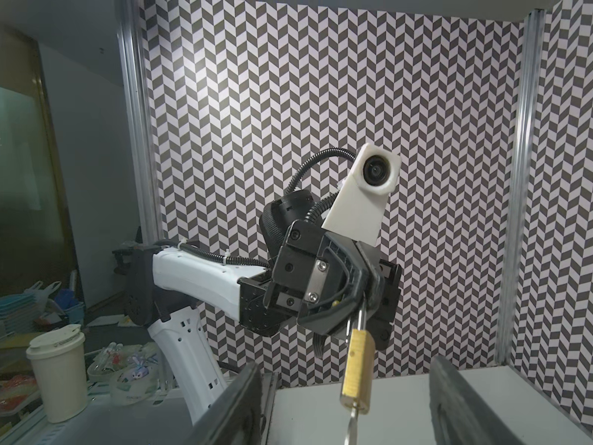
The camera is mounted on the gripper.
Depth estimate for the point at (213, 67), please.
(A) 651 millimetres (B) 995 millimetres (C) 427 millimetres

(A) 651 millimetres

Estimate depth: the brass padlock at (358, 365).
(A) 77 millimetres (B) 110 millimetres

(B) 110 millimetres

If I'm looking through this camera, how far away is the point at (429, 278)?
(A) 693 millimetres (B) 1146 millimetres

(A) 693 millimetres

